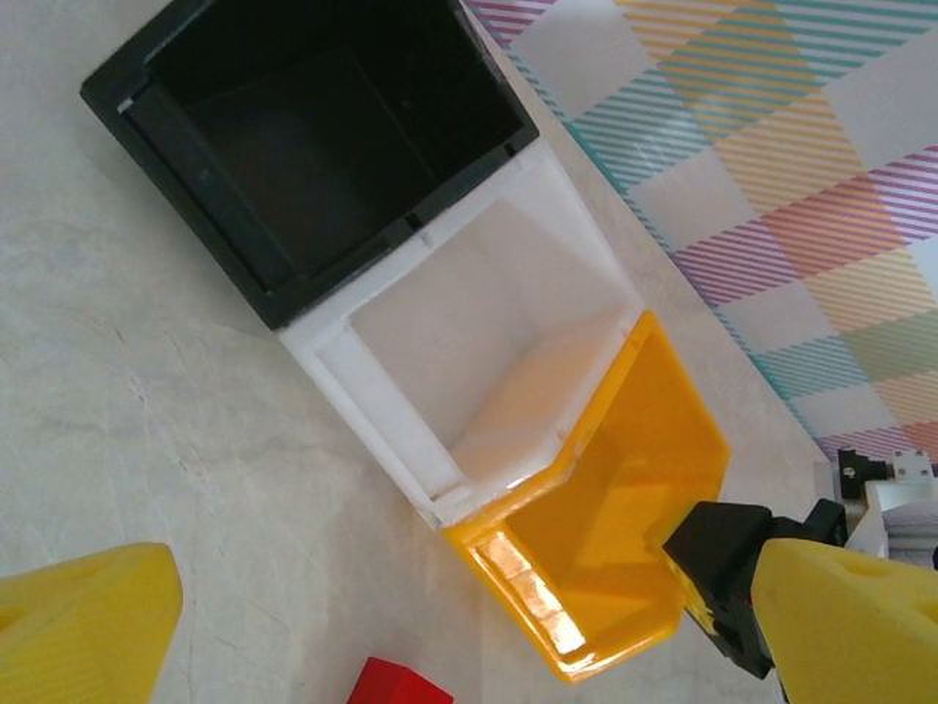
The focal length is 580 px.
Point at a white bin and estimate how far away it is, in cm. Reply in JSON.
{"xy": [466, 351], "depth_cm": 35.9}
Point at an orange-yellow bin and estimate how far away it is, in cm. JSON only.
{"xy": [564, 549], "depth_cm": 36.3}
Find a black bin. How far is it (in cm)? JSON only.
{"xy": [308, 131], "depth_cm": 31.9}
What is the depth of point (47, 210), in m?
0.229
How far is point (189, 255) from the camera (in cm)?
26.1
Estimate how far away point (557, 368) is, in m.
0.338
